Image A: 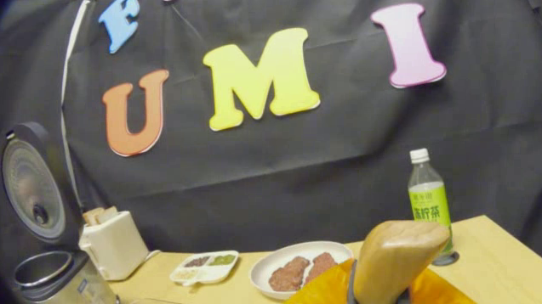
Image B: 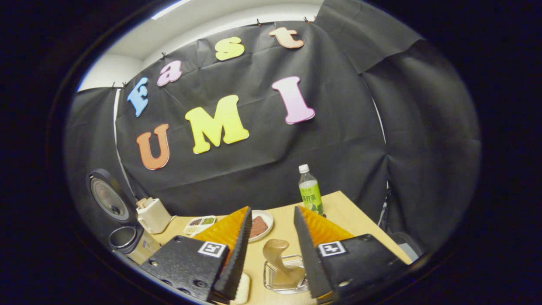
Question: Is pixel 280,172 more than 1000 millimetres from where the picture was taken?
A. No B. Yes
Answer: A

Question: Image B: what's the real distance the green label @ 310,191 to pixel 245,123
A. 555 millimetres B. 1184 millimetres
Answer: A

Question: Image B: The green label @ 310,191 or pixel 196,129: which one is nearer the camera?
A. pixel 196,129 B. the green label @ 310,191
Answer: B

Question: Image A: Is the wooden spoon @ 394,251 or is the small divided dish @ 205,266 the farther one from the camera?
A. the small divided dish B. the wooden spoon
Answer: A

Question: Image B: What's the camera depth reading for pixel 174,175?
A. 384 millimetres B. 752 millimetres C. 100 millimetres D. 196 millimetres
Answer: B

